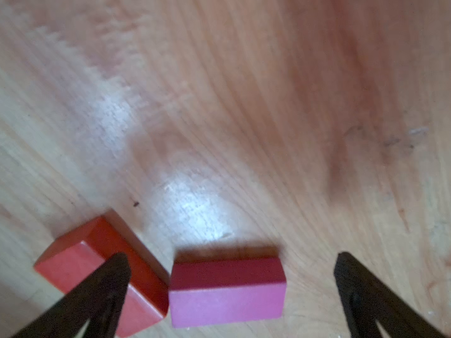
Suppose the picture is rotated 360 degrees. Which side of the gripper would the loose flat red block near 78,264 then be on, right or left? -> Left.
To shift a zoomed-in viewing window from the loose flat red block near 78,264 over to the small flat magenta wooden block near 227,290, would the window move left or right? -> Right.
